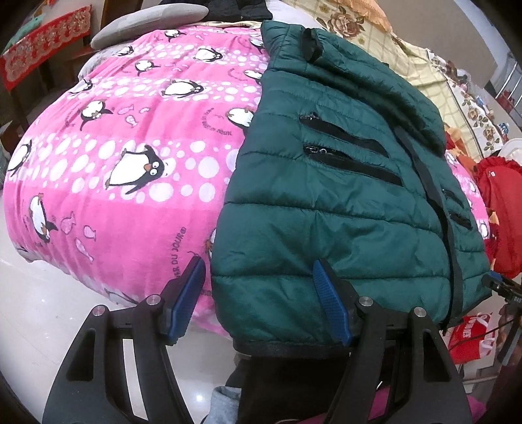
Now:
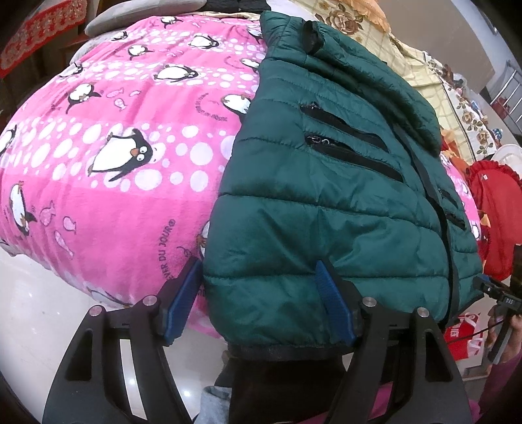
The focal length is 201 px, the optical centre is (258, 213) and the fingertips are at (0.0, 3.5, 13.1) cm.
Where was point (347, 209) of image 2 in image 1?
[344, 213]
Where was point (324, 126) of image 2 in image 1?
[322, 135]
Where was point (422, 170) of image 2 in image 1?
[424, 172]
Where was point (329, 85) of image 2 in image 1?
[329, 93]
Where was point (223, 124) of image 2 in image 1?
[228, 138]
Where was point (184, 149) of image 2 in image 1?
[193, 163]
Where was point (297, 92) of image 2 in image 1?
[297, 103]
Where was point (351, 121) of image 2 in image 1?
[350, 128]
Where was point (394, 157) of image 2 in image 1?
[394, 161]
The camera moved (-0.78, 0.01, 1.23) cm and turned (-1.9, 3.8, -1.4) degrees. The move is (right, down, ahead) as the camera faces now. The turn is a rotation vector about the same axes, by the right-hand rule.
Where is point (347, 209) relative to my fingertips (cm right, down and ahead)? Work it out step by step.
Same point in image 1: (344, 213)
Lens distortion: too large to triangulate
Depth ≈ 11.6 cm
Right of the camera ≈ 5.5 cm
Down from the camera ≈ -0.3 cm
Offset = (right, down, depth) - fingertips = (5.5, -0.3, 11.6) - (0.0, 3.5, 13.1) = (5.5, -3.8, -1.5) cm
Is that point where the fingertips would close? no
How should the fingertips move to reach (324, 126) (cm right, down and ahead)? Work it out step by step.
Same point in image 1: (322, 135)
Lens distortion: noticeable, but triangulation still works here
With the camera's turn undone = (322, 135) rotated by (1.9, -3.8, 1.4) degrees = (310, 130)
Shift in x = 310 - 324 = -14 px
Pixels from centre = 310 - 258 = 52 px
Depth = (focal length × move right - pixels from centre × move ahead) / shift = (201 × (-0.78) - 52 × 1.23) / (-14) = (-156.78 - 63.96) / (-14) = -220.74 / (-14) = 15.8 cm
Right of the camera ≈ 5.8 cm
Down from the camera ≈ -7.6 cm
Offset = (right, down, depth) - fingertips = (5.8, -7.6, 15.8) - (0.0, 3.5, 13.1) = (5.8, -11.1, 2.7) cm
Is that point where the fingertips would close? no
